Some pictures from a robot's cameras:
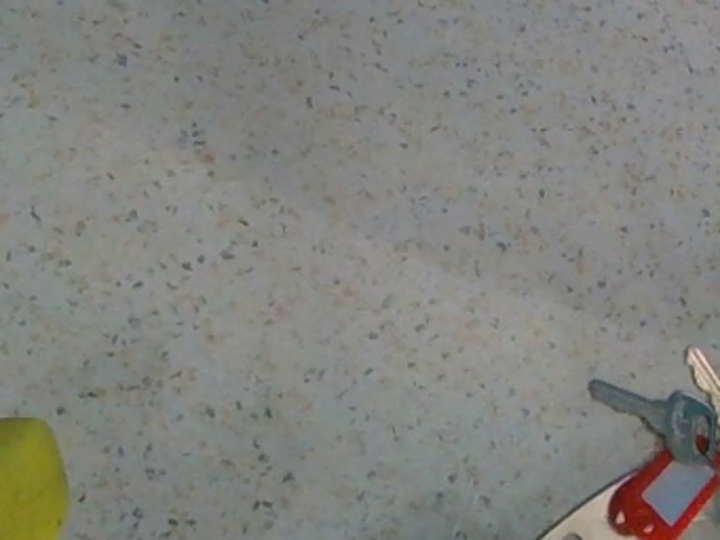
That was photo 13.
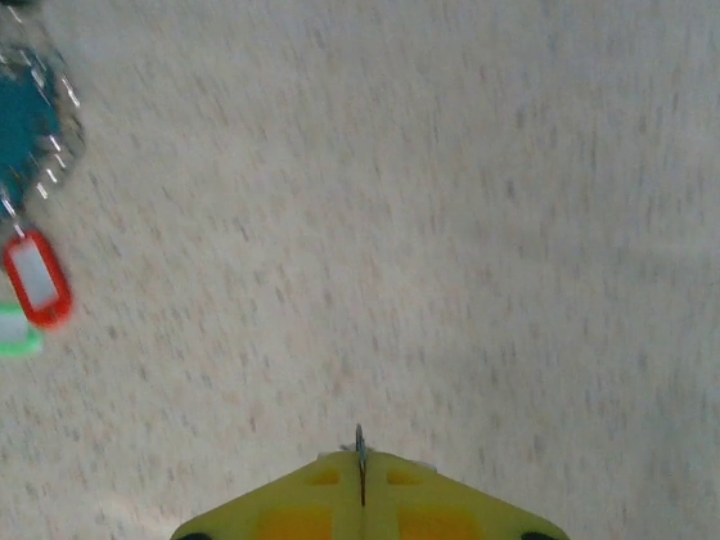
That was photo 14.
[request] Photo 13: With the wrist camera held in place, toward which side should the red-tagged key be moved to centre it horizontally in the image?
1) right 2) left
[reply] 2) left
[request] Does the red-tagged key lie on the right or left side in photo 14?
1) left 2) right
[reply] 1) left
